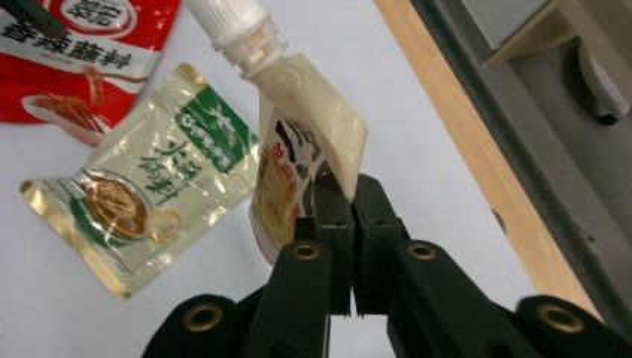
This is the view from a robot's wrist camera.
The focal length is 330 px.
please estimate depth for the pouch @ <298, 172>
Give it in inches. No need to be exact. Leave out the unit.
4

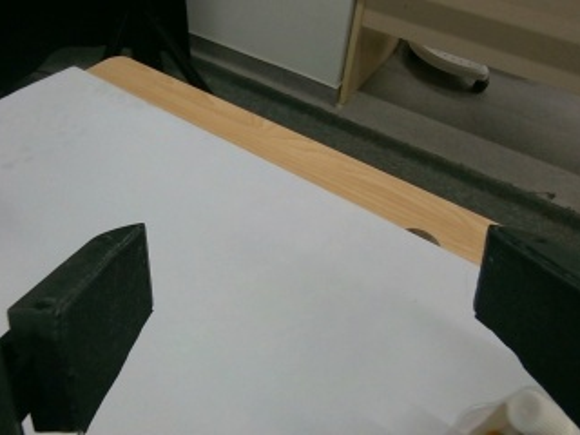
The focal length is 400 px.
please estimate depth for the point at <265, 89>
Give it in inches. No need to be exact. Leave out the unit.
65

